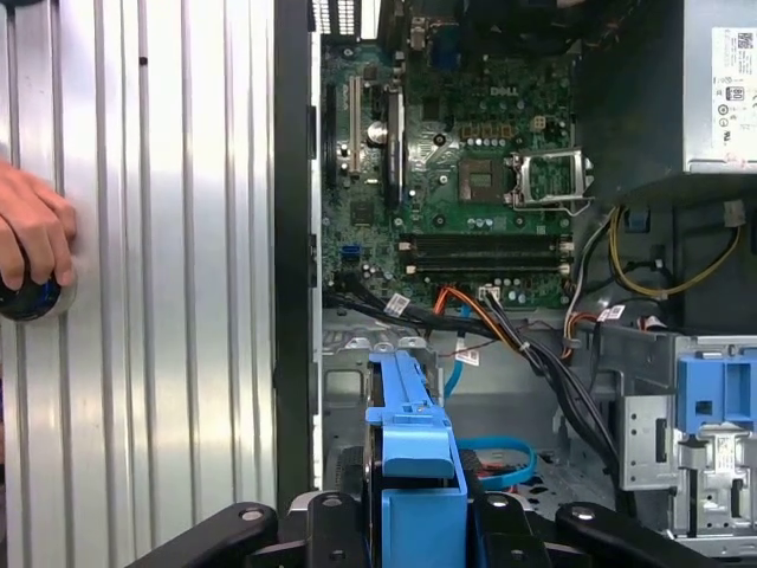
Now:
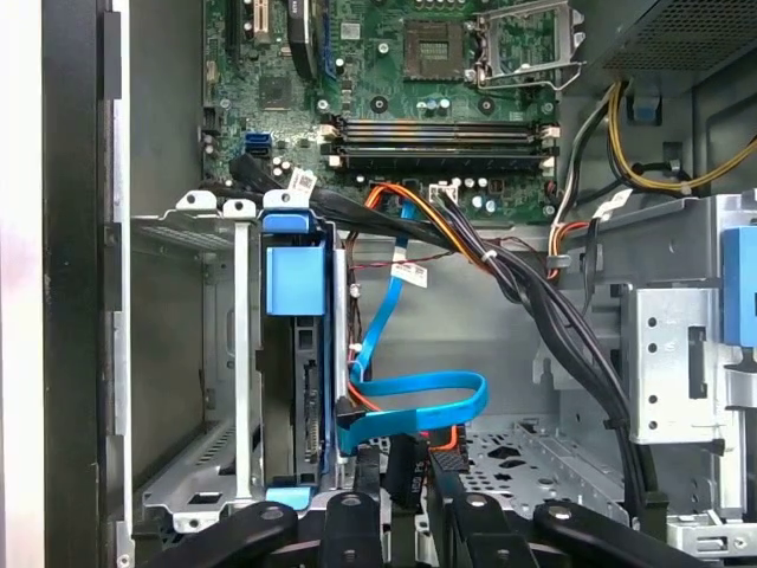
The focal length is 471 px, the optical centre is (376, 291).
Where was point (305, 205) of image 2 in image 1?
[423, 345]
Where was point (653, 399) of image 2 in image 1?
[633, 463]
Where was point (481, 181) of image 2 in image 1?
[516, 281]
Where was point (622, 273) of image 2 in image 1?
[617, 364]
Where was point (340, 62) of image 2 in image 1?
[412, 190]
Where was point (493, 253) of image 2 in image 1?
[527, 344]
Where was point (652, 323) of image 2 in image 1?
[633, 417]
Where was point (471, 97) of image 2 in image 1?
[508, 215]
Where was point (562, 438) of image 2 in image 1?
[572, 468]
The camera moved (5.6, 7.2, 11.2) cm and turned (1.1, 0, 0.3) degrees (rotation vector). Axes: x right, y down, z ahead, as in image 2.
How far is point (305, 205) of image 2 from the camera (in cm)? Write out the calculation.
In image 1: (423, 345)
Lens distortion: small
Corrected for the turn = (423, 345) rotated by (-1.1, 0, -0.3) degrees = (423, 354)
Parallax in y = 354 - 205 = 149 px
Pixels from centre = 354 - 291 = 63 px
Depth = (focal length * move down - pixels from centre * move ahead) / parallax = (471 * 7.2 - 63 * 11.2) / 149 = (3391.2 - 705.6) / 149 = 2685.6 / 149 = 18.0 cm
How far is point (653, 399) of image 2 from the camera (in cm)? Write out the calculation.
In image 1: (633, 463)
Lens distortion: small
Corrected for the turn = (633, 463) rotated by (-1.1, 0, -0.3) degrees = (636, 472)
Parallax in y = 472 - 399 = 73 px
Pixels from centre = 472 - 291 = 181 px
Depth = (focal length * move down - pixels from centre * move ahead) / parallax = (471 * 7.2 - 181 * 11.2) / 73 = (3391.2 - 2027.2) / 73 = 1364 / 73 = 18.7 cm
